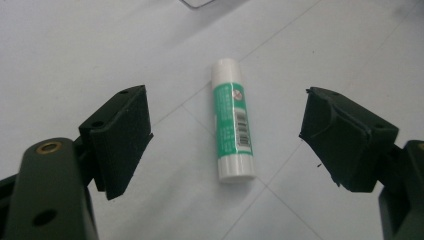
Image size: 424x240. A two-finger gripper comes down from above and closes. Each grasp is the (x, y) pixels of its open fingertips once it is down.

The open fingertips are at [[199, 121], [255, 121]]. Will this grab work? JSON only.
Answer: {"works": true}

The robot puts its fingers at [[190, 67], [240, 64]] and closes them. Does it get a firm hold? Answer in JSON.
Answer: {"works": false, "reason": "slips"}

